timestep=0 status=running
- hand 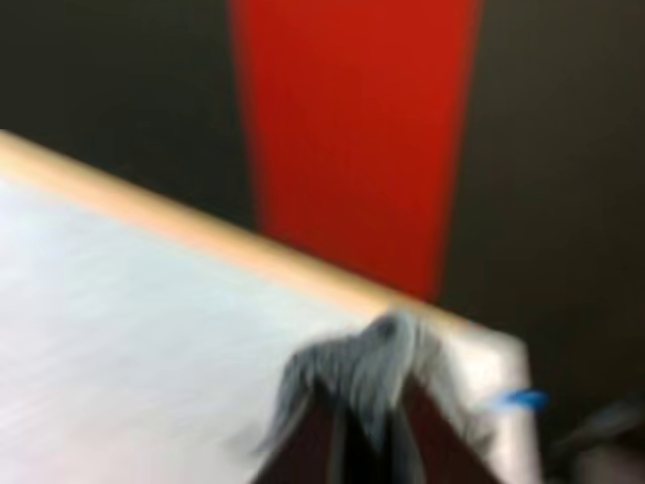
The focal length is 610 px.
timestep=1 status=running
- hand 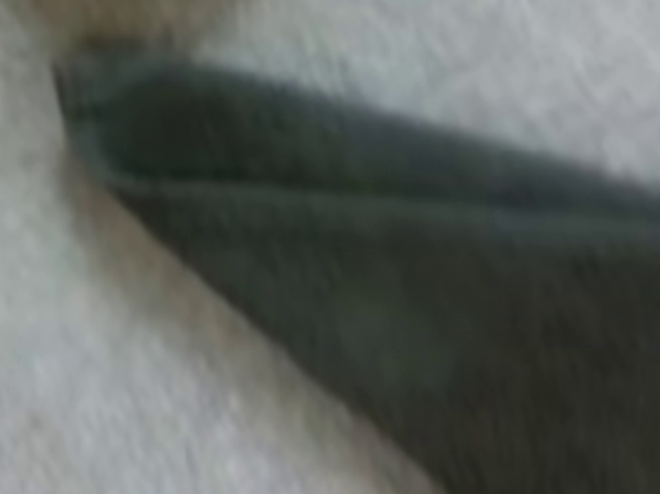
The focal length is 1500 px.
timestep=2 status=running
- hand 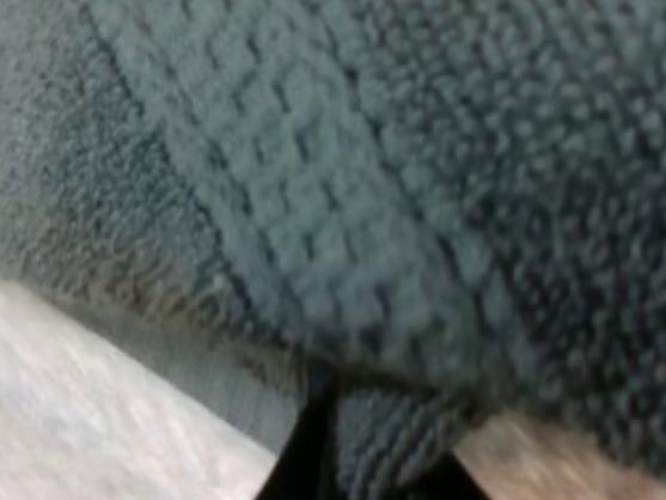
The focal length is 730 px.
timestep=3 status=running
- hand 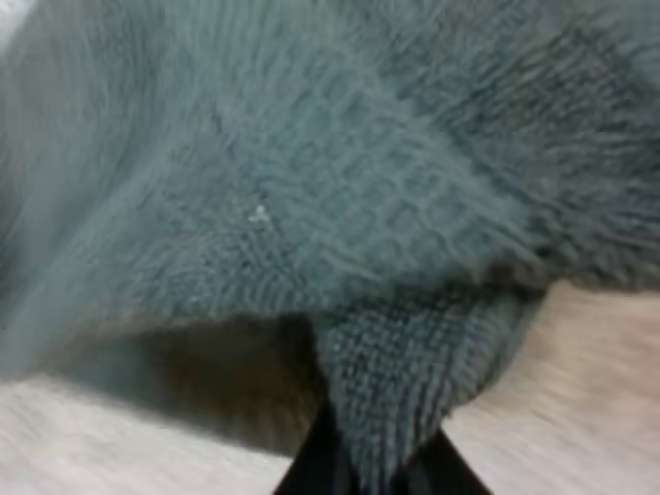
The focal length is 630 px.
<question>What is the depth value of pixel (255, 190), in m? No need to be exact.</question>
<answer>0.14 meters</answer>
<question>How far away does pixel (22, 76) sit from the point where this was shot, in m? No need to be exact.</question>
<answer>0.18 meters</answer>
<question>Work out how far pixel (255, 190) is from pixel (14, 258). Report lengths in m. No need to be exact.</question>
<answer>0.10 meters</answer>
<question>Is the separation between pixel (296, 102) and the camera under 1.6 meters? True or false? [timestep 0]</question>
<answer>True</answer>
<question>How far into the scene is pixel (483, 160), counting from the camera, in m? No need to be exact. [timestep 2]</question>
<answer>0.09 meters</answer>
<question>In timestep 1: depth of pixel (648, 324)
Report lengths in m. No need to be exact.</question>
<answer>0.32 meters</answer>
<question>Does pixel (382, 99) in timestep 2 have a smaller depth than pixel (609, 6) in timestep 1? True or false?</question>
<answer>True</answer>
